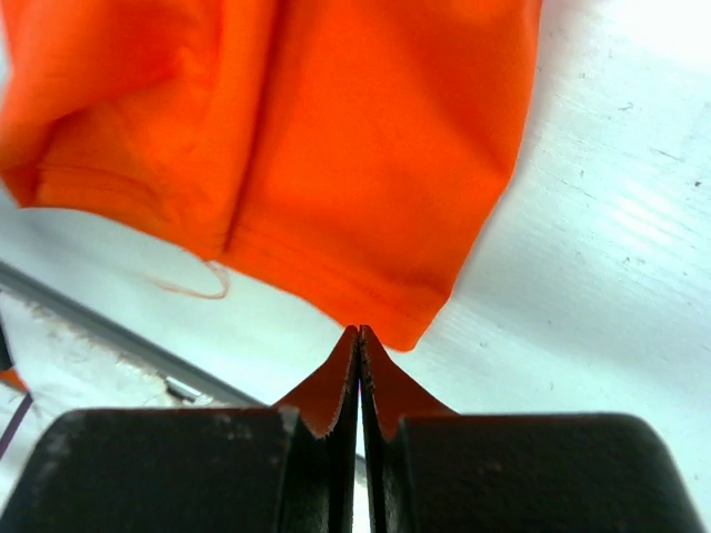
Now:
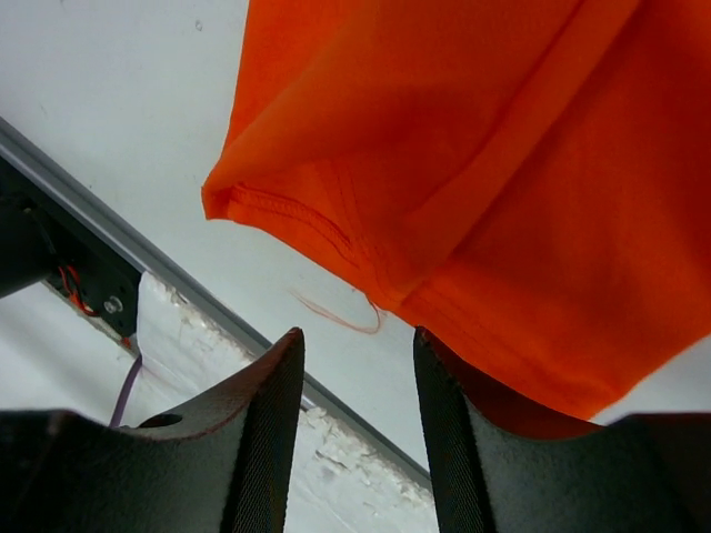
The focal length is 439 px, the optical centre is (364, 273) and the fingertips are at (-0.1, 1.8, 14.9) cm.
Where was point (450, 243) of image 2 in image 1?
[237, 170]
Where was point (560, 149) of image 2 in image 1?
[306, 45]
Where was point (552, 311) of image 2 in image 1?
[358, 223]
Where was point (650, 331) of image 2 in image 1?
[446, 221]
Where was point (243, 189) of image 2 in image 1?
[45, 166]
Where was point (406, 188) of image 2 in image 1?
[180, 121]
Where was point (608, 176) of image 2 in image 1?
[356, 64]
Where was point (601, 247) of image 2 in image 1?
[377, 143]
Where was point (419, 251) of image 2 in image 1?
[215, 187]
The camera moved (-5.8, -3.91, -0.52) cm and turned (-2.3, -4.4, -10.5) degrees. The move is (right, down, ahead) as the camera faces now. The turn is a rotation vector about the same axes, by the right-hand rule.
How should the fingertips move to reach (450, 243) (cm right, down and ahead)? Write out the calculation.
In image 1: (237, 170)
Lens distortion: small
Corrected for the turn = (237, 170) rotated by (2.3, 4.4, 10.5) degrees = (294, 135)
Shift in x = 294 - 450 = -156 px
Pixels from centre = 294 - 364 = -70 px
Depth = (focal length * move right - pixels from centre * move ahead) / shift = (439 * (-5.8) - (-70) * (-0.52)) / (-156) = (-2546.2 - 36.4) / (-156) = -2582.6 / (-156) = 16.6 cm
Right of the camera = (x - centre x) * depth / focal length = (450 - 364) * 16.6 / 439 = 3.3 cm
Down from the camera = (y - centre y) * depth / focal length = (243 - 273) * 16.6 / 439 = -1.1 cm
From the fingertips = (right, down, depth) - fingertips = (3.3, -1.1, 16.6) - (-0.1, 1.8, 14.9) = (3.4, -2.9, 1.7) cm
If I closed now, would that point be between the fingertips? no
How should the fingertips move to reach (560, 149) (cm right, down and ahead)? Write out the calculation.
In image 1: (306, 45)
Lens distortion: small
Corrected for the turn = (306, 45) rotated by (2.3, 4.4, 10.5) degrees = (384, 19)
Shift in x = 384 - 560 = -176 px
Pixels from centre = 384 - 364 = 20 px
Depth = (focal length * move right - pixels from centre * move ahead) / shift = (439 * (-5.8) - 20 * (-0.52)) / (-176) = (-2546.2 - (-10.4)) / (-176) = -2535.8 / (-176) = 14.4 cm
Right of the camera = (x - centre x) * depth / focal length = (560 - 364) * 14.4 / 439 = 6.4 cm
Down from the camera = (y - centre y) * depth / focal length = (149 - 273) * 14.4 / 439 = -4.1 cm
From the fingertips = (right, down, depth) - fingertips = (6.4, -4.1, 14.4) - (-0.1, 1.8, 14.9) = (6.5, -5.9, -0.5) cm
If I closed now, would that point be between the fingertips? no
